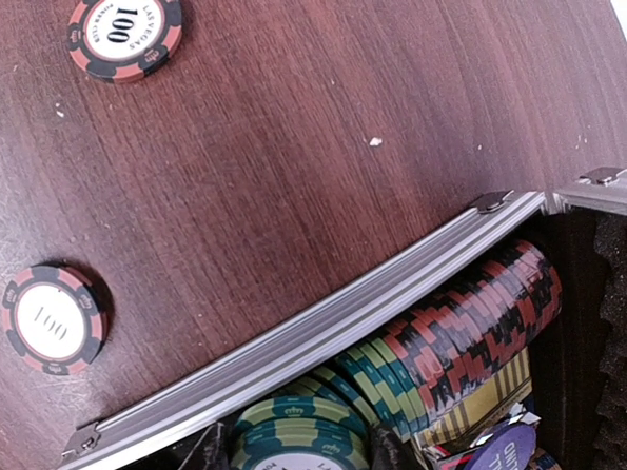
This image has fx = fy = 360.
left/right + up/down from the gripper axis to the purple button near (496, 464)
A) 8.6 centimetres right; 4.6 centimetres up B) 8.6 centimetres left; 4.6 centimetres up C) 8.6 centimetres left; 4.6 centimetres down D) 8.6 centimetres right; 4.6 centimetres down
D)
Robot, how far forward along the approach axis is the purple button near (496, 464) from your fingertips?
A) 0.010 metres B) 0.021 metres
A)
